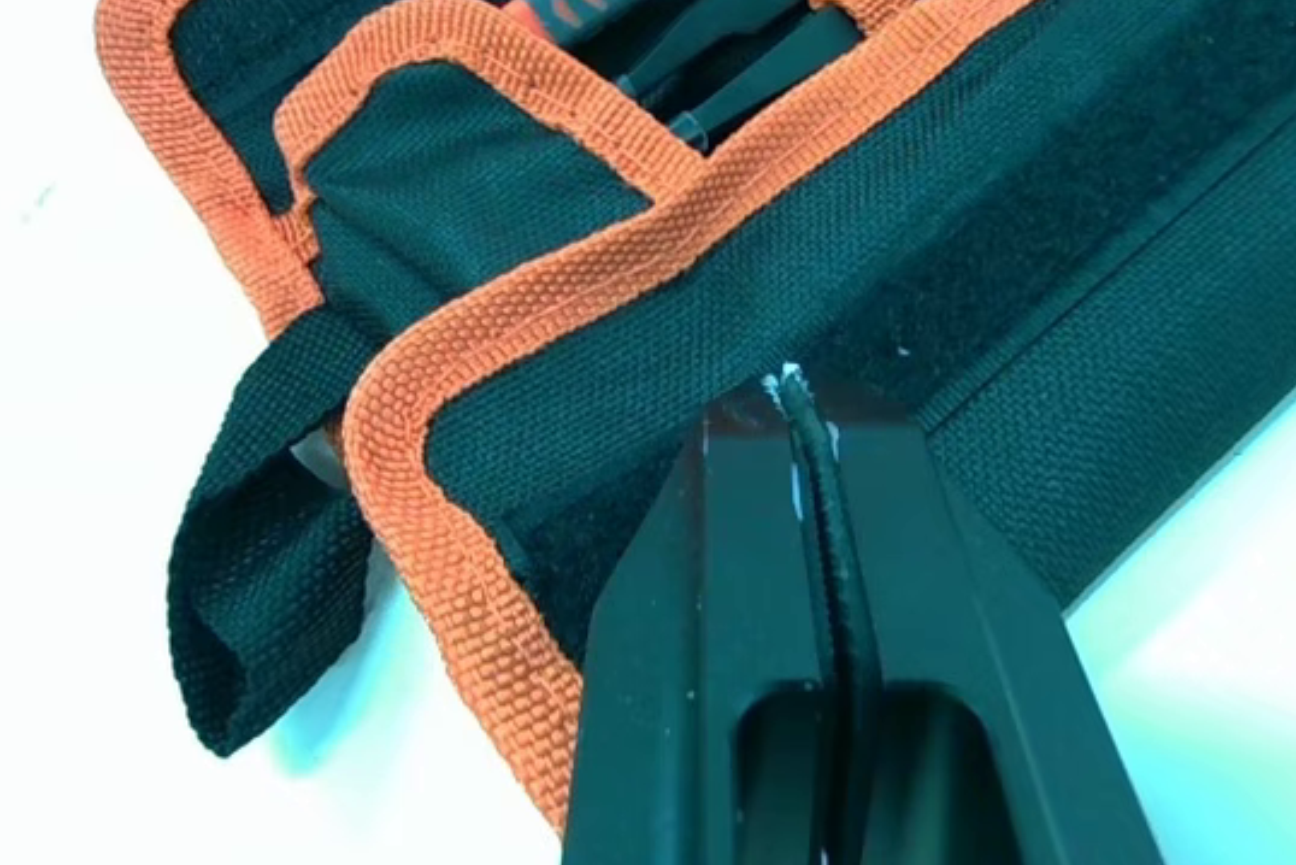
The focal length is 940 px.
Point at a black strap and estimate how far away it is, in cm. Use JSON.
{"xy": [268, 567], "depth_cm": 10.8}
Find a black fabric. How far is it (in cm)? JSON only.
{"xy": [959, 237], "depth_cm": 10.9}
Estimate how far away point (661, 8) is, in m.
0.14
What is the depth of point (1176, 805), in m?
0.09
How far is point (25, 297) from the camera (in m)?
0.15
